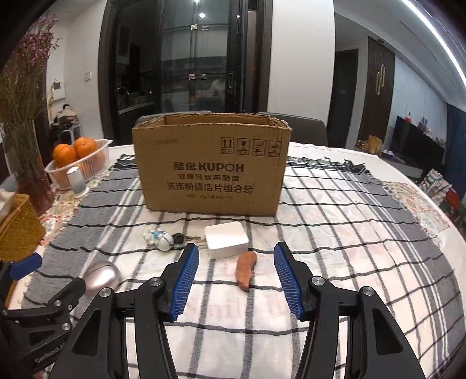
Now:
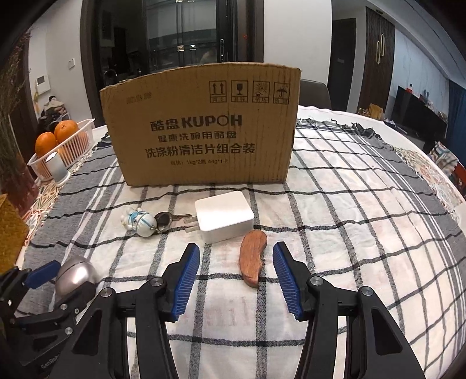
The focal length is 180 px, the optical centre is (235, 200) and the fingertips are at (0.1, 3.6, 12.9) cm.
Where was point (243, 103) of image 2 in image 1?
[245, 156]
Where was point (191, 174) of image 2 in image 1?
[201, 205]
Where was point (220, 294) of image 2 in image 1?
[220, 295]
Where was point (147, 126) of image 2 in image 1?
[171, 165]
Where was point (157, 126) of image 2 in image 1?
[178, 166]
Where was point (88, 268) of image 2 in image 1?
[115, 270]
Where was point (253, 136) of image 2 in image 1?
[251, 180]
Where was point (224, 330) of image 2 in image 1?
[222, 320]
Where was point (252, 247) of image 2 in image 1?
[245, 263]
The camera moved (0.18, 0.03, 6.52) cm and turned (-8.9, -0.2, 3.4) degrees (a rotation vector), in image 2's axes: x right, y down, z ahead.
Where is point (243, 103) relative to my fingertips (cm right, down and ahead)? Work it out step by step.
Same point in image 1: (245, 156)
Lens distortion: too large to triangulate
Depth ~ 16.5 cm
Right of the camera ~ 0.8 cm
Down from the camera ~ -9.9 cm
From the fingertips = (right, down, depth) - fingertips = (0.8, -9.9, 16.5) - (0.1, 3.6, 12.9) = (0.7, -13.5, 3.6) cm
Would the fingertips close on that exact spot? no
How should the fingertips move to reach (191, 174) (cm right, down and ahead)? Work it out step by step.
Same point in image 1: (201, 205)
Lens distortion: too large to triangulate
Depth ~ 22.7 cm
Right of the camera ~ -5.8 cm
Down from the camera ~ -3.5 cm
From the fingertips = (right, down, depth) - fingertips = (-5.8, -3.5, 22.7) - (0.1, 3.6, 12.9) = (-5.9, -7.1, 9.8) cm
Would the fingertips close on that exact spot? no
